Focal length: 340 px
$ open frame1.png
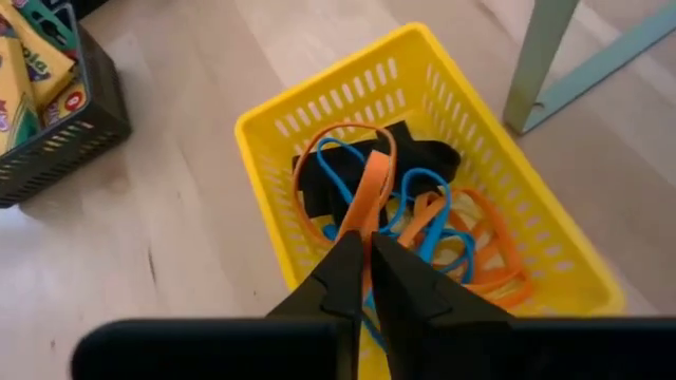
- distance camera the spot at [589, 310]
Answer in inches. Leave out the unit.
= 4.9
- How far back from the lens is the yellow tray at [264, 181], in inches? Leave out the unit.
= 6.9
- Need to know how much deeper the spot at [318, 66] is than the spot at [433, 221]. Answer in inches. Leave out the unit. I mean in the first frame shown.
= 3.4
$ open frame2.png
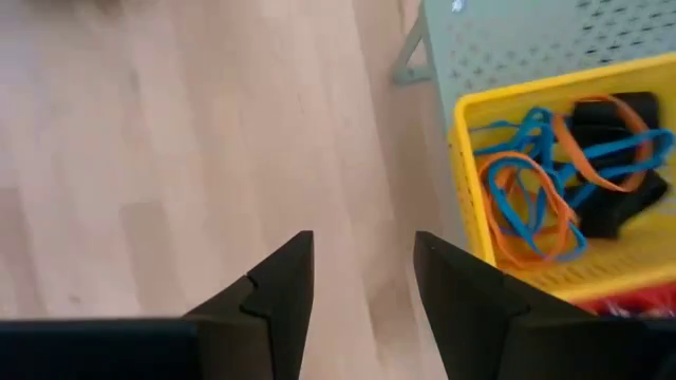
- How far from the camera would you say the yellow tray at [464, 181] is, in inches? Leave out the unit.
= 7.7
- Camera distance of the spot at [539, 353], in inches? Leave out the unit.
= 2.1
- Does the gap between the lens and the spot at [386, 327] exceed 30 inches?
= no
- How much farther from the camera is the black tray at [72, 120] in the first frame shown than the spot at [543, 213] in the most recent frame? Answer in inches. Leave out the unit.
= 1.4
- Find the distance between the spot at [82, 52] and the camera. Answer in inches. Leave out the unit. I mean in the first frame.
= 10.3
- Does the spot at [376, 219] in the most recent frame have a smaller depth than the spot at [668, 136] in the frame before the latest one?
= no
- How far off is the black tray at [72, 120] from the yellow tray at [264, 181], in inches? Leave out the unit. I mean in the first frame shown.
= 6.8
